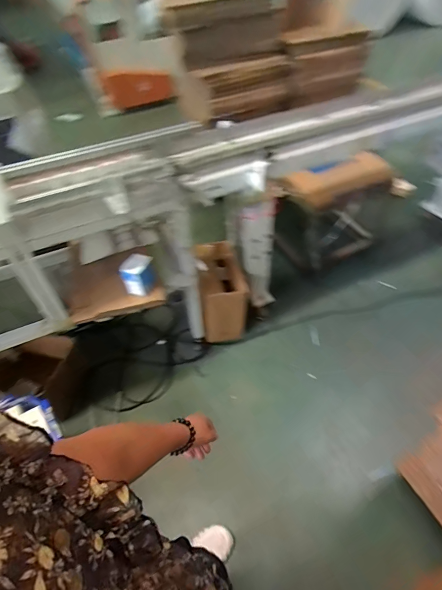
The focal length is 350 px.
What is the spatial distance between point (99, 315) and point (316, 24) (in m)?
2.353

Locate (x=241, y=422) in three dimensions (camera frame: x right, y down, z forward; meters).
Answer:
(0.089, 0.542, 1.518)

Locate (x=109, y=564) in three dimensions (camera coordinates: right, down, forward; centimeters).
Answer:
(-7.9, 19.3, 25.7)

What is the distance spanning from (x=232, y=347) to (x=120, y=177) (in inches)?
36.68

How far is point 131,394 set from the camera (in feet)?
5.128

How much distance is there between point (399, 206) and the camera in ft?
7.208

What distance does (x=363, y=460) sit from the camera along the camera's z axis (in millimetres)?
1320

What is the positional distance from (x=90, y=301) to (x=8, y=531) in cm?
114.6

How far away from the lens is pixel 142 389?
1592 mm

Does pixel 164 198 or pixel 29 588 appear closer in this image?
pixel 29 588

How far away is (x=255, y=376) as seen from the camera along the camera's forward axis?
1.612 m

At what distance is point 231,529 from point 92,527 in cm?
118.5

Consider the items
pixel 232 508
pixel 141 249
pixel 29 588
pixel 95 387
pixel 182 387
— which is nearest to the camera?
pixel 29 588

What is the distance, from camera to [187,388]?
159.1 cm

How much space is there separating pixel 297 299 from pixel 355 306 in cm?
29.6

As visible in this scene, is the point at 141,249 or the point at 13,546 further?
the point at 141,249

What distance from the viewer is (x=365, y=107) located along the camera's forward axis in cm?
141.3

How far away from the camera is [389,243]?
1.890 metres

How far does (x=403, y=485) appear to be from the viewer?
1.218 m

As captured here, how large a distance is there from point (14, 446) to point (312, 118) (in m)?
1.427

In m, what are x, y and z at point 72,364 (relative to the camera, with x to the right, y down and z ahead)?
(-0.739, 0.343, 1.766)

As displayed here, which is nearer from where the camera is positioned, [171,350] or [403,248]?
[171,350]

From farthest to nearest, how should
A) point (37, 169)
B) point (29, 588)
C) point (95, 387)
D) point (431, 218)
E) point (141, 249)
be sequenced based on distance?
point (431, 218) > point (95, 387) > point (141, 249) > point (37, 169) > point (29, 588)
